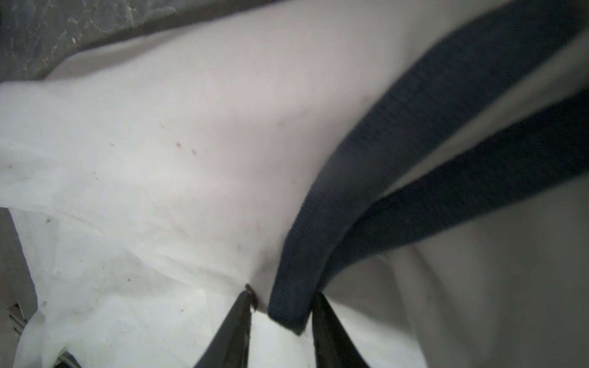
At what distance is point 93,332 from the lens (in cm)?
22.3

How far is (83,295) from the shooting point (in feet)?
0.693

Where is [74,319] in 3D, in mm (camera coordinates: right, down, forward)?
(-246, 149, 241)

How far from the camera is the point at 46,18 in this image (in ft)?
0.490

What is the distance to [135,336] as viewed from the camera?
0.597 ft

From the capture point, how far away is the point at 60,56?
149mm

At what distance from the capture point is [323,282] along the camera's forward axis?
0.094m

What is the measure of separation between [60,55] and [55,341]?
336mm

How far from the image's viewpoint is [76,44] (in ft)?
0.456

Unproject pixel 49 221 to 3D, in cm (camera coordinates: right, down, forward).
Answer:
(-23.3, 3.5, 20.5)

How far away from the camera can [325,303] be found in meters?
0.082

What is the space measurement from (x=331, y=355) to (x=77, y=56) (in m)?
0.214

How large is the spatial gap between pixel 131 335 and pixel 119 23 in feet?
0.745

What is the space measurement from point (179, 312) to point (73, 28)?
0.195 m

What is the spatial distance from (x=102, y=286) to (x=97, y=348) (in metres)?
0.107

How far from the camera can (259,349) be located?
5.05 inches

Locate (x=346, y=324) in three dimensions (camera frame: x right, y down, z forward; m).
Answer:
(0.031, 0.065, 0.101)

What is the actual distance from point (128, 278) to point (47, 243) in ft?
0.515
